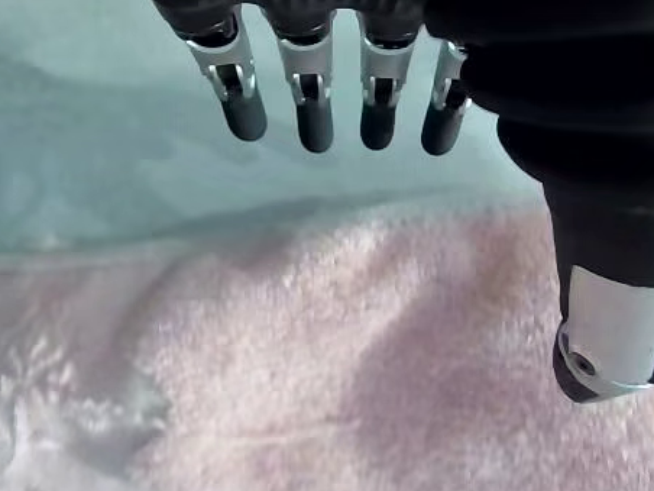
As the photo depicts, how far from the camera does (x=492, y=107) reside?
0.07 metres

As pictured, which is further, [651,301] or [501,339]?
[501,339]

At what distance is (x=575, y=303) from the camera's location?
8.4 centimetres

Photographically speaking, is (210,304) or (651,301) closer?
(651,301)

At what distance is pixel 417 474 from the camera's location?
16.6cm

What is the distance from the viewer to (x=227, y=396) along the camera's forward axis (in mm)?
187

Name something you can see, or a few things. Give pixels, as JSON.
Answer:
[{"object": "towel", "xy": [352, 416]}]

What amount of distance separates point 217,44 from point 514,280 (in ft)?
0.46

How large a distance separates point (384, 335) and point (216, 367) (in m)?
0.07

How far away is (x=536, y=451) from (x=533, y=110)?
143 millimetres

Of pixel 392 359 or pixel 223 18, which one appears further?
pixel 392 359

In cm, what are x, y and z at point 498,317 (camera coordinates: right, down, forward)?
(7.0, 3.0, 17.6)

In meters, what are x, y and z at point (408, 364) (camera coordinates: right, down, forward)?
(0.034, 0.049, 0.179)

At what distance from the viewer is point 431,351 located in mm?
179

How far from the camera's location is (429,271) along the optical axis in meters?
0.19

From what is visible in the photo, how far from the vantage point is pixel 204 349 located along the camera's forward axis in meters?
0.19

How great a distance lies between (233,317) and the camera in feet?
0.64
